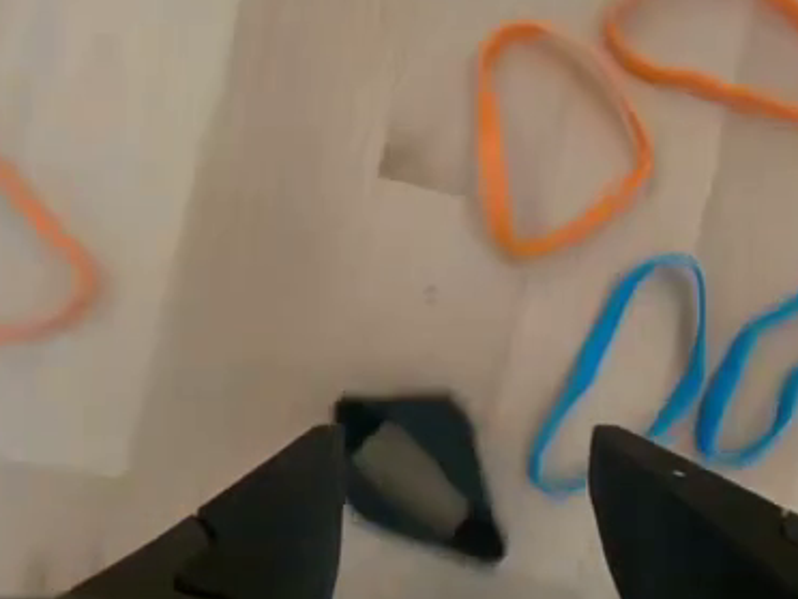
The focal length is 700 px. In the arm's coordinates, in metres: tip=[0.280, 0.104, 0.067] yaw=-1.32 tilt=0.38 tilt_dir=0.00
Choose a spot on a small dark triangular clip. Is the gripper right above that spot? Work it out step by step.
Small dark triangular clip: at (415, 477)
Where the gripper would land: (420, 407)
Offset right in the picture ≈ -0.002 m
Offset up in the picture ≈ -0.019 m
Picture right, in the arm's axes = (cos(yaw), sin(yaw)) = (cos(-1.32), sin(-1.32)) = (0.248, -0.969)
Picture up, in the arm's axes = (-sin(yaw), cos(yaw)) = (0.969, 0.248)
Move = offset right · picture right + offset up · picture up = -0.002 · (0.248, -0.969) + (-0.019) · (0.969, 0.248) = (-0.019, -0.003) m
New position = tip + move = (0.280, 0.104) + (-0.019, -0.003) = (0.261, 0.101) m
Length of the move = √((-0.019)² + (-0.003)²) = 0.019 m
Lined up (within 0.02 m)? 0.019 < 0.02, so yes
